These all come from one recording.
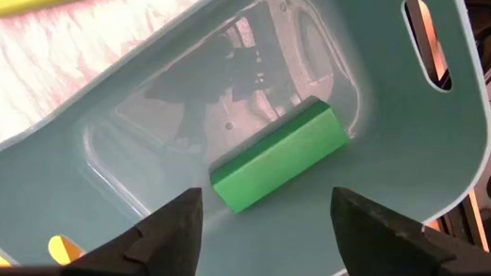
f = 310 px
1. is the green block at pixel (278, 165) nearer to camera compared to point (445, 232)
Yes.
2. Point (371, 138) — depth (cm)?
20.6cm.
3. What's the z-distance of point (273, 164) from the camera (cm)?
20.2cm.
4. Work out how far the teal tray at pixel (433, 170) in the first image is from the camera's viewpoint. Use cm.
15.7cm.
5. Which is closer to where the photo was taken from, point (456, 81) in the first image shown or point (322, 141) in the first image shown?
Point (456, 81) in the first image shown.
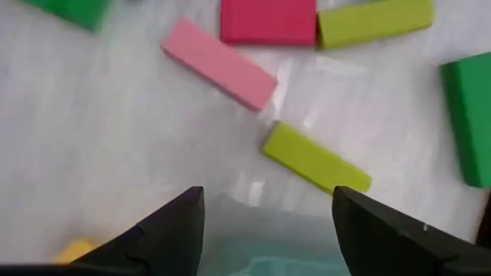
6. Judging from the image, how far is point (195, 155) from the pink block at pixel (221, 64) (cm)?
6.3cm.
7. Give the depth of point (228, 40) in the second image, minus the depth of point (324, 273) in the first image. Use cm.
4.0cm.
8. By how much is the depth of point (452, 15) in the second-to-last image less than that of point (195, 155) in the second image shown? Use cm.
10.1cm.
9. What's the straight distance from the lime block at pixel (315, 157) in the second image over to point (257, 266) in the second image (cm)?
8.9cm.
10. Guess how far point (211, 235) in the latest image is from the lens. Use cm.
21.4cm.
